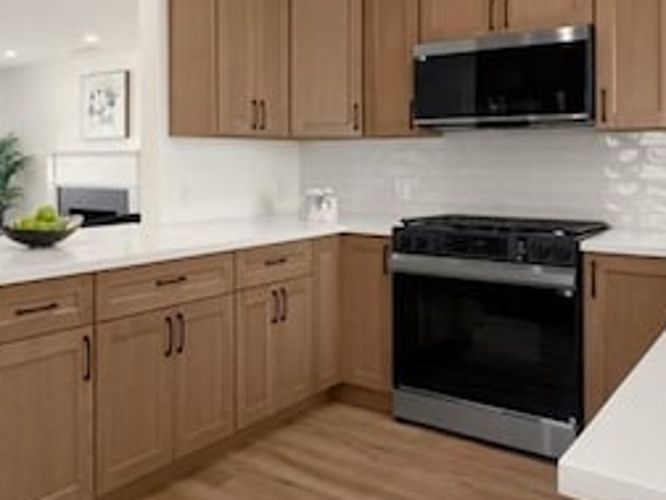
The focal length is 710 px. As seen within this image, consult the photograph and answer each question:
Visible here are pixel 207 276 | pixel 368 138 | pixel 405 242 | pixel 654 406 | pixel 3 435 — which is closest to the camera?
pixel 654 406

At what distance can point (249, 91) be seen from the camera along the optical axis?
137 inches

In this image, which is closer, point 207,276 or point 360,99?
point 207,276

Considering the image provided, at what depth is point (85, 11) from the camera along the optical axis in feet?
18.5

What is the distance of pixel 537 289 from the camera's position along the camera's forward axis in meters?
3.19

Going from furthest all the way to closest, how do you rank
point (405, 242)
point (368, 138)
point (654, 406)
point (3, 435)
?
point (368, 138) > point (405, 242) > point (3, 435) > point (654, 406)

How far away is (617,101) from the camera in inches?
132

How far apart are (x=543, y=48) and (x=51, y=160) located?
269 inches

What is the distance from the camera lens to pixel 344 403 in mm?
3803

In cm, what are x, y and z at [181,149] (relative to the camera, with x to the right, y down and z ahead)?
(-76, -50, 346)

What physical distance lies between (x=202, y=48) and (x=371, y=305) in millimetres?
1483

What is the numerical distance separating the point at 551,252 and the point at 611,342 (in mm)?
391

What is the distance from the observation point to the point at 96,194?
8.26 meters

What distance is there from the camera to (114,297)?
238 centimetres

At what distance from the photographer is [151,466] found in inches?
103

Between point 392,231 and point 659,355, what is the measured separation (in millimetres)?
2153

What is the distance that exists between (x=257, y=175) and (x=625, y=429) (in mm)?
3217

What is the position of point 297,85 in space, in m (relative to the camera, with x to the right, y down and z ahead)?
(-0.20, -0.86, 3.73)

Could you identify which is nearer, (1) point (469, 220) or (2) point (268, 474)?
(2) point (268, 474)

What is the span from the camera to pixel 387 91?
12.4ft

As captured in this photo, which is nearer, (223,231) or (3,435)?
(3,435)

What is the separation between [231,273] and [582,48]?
1.77 m

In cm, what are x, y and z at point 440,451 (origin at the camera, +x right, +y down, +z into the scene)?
(39, 82, 331)
